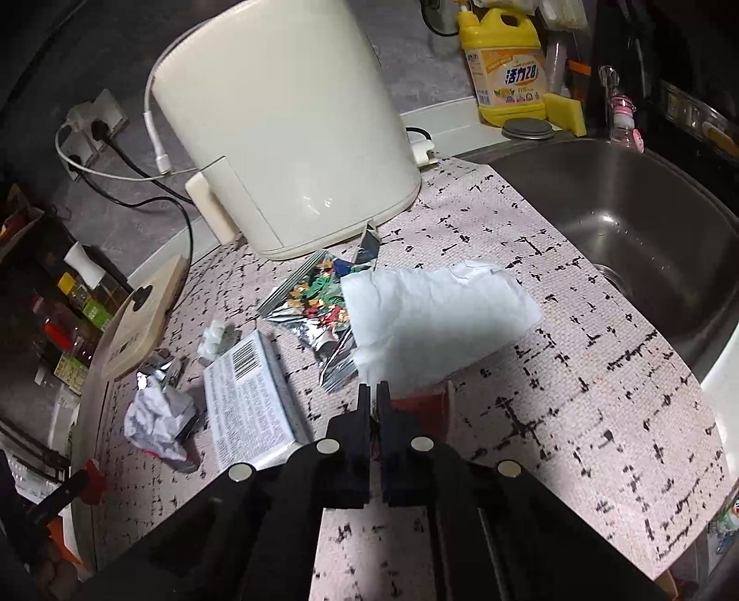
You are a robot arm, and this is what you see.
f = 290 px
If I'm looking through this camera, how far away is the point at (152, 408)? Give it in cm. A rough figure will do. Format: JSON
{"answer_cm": 16}

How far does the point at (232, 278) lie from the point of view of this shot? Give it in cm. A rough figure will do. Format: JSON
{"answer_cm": 32}

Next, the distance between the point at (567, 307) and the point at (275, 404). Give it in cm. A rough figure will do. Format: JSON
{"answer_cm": 19}

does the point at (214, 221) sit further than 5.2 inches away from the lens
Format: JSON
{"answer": true}

